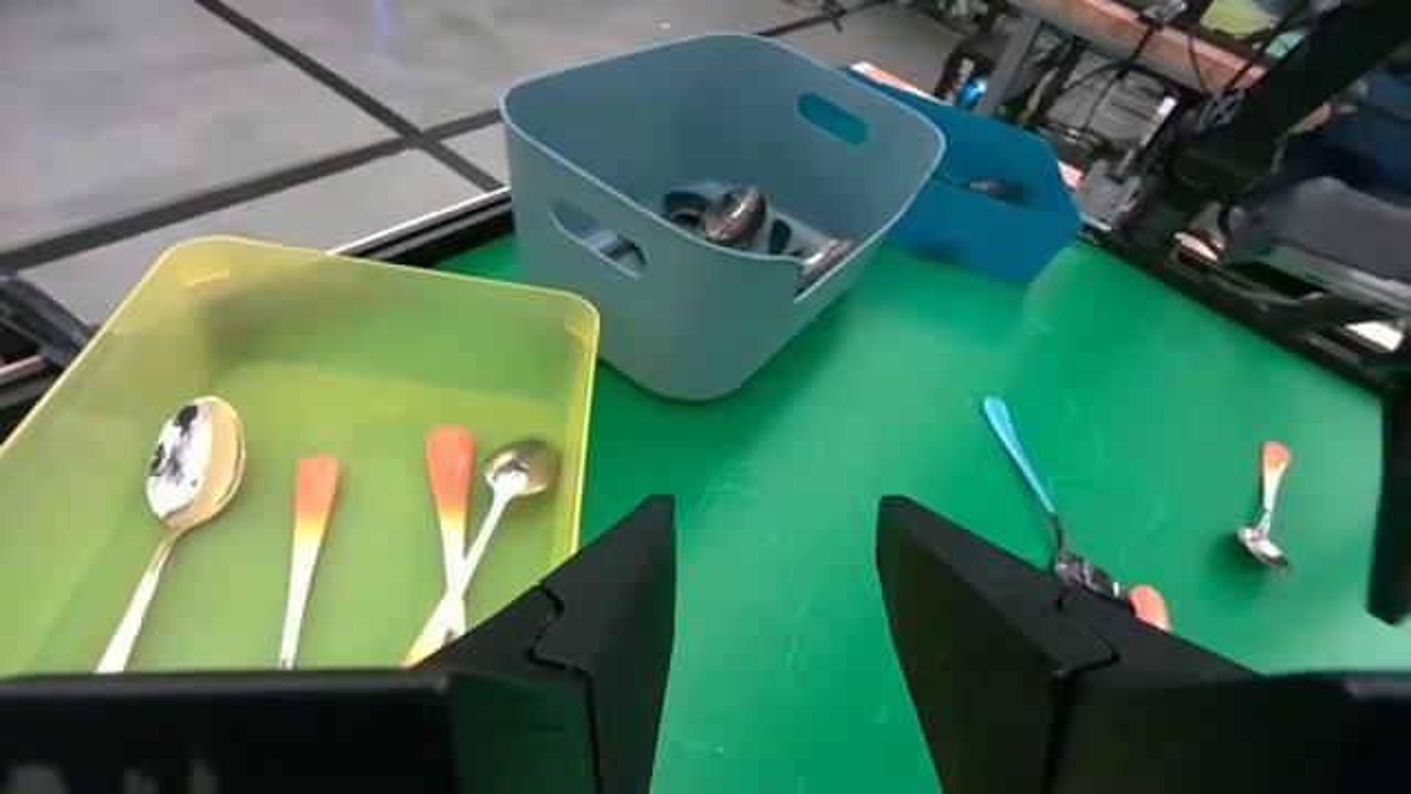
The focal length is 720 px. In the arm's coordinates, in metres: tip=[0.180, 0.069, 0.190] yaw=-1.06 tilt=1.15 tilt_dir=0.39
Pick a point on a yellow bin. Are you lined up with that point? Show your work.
Yellow bin: at (356, 351)
Where the gripper would land if lowered straight down: below the picture
Gap right in the picture: about -0.145 m
Gap up in the picture: about 0.204 m
Picture right, in the arm's axes = (cos(yaw), sin(yaw)) = (cos(-1.06), sin(-1.06)) = (0.489, -0.872)
Picture up, in the arm's axes = (-sin(yaw), cos(yaw)) = (0.872, 0.489)
Move = gap right * picture right + gap up * picture up = -0.145 * (0.489, -0.872) + 0.204 * (0.872, 0.489) = (0.107, 0.226) m
Target = tip + move = (0.180, 0.069) + (0.107, 0.226) = (0.287, 0.295) m
Length of the move = sqrt(0.107^2 + 0.226^2) = 0.250 m
Lined up (within 0.02 m)? 0.250 >= 0.02, so no
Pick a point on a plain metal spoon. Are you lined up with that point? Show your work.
Plain metal spoon: at (199, 455)
Where the gripper would land if lowered straight down: below the picture
Gap right in the picture: about -0.179 m
Gap up in the picture: about 0.126 m
Picture right, in the arm's axes = (cos(yaw), sin(yaw)) = (cos(-1.06), sin(-1.06)) = (0.489, -0.872)
Picture up, in the arm's axes = (-sin(yaw), cos(yaw)) = (0.872, 0.489)
Move = gap right * picture right + gap up * picture up = -0.179 * (0.489, -0.872) + 0.126 * (0.872, 0.489) = (0.022, 0.218) m
Target = tip + move = (0.180, 0.069) + (0.022, 0.218) = (0.202, 0.287) m
Length of the move = sqrt(0.022^2 + 0.218^2) = 0.219 m
Lined up (within 0.02 m)? 0.219 >= 0.02, so no
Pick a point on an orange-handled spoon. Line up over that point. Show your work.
Orange-handled spoon: at (316, 484)
Where the gripper would land if lowered straight down: below the picture
Gap right in the picture: about -0.138 m
Gap up in the picture: about 0.130 m
Picture right, in the arm's axes = (cos(yaw), sin(yaw)) = (cos(-1.06), sin(-1.06)) = (0.489, -0.872)
Picture up, in the arm's axes = (-sin(yaw), cos(yaw)) = (0.872, 0.489)
Move = gap right * picture right + gap up * picture up = -0.138 * (0.489, -0.872) + 0.130 * (0.872, 0.489) = (0.046, 0.184) m
Target = tip + move = (0.180, 0.069) + (0.046, 0.184) = (0.226, 0.253) m
Length of the move = sqrt(0.046^2 + 0.184^2) = 0.190 m
Lined up already (within 0.02 m)? 0.190 >= 0.02, so no
